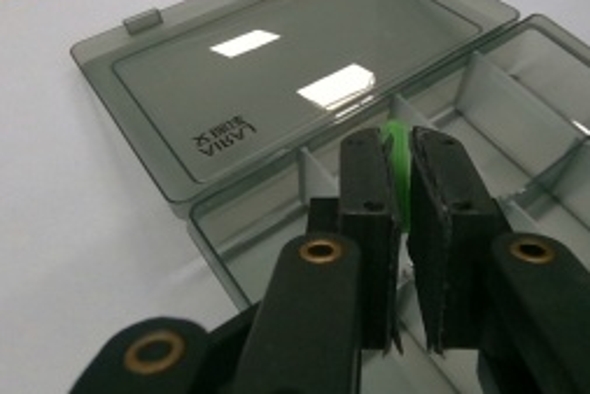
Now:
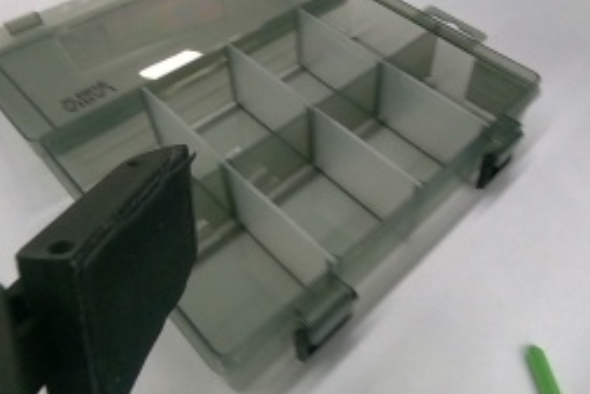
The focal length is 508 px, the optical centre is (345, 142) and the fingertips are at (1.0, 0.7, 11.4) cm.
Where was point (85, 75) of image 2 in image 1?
[217, 102]
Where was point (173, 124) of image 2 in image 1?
[325, 186]
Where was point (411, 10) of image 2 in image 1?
out of view
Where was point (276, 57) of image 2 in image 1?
[434, 99]
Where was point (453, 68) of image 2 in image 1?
out of view
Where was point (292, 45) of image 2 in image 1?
[454, 87]
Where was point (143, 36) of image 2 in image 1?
[277, 51]
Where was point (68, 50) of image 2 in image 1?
[194, 62]
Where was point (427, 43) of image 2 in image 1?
out of view
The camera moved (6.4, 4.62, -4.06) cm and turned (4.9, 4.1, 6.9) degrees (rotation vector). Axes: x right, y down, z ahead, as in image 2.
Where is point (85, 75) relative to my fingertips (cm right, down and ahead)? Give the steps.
Same point in image 1: (217, 102)
Lens distortion: small
With the camera's turn undone = (217, 102) rotated by (-4.9, -4.1, -6.9) degrees = (177, 163)
Shift in x = 177 - 85 = 92 px
Pixels from centre = 177 - 345 = -168 px
Depth = (focal length * move right - pixels from centre * move ahead) / shift = (508 * 6.4 - (-168) * (-4.06)) / 92 = (3251.2 - 682.08) / 92 = 2569.12 / 92 = 27.9 cm
Right of the camera = (x - centre x) * depth / focal length = (85 - 345) * 27.9 / 508 = -14.3 cm
Down from the camera = (y - centre y) * depth / focal length = (75 - 142) * 27.9 / 508 = -3.7 cm
Offset = (right, down, depth) - fingertips = (-14.3, -3.7, 27.9) - (1.0, 0.7, 11.4) = (-15.3, -4.4, 16.5) cm
Between the fingers? no
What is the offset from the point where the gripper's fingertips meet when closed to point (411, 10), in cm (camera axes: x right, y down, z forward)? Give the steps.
Same point in image 1: out of view, so can't triangulate
Estimated depth ~ 28.6 cm
Right of the camera = (x - centre x) * depth / focal length = (411 - 345) * 28.6 / 508 = 3.7 cm
Down from the camera = (y - centre y) * depth / focal length = (10 - 142) * 28.6 / 508 = -7.4 cm
Offset = (right, down, depth) - fingertips = (3.7, -7.4, 28.6) - (1.0, 0.7, 11.4) = (2.7, -8.1, 17.2) cm
Between the fingers? no
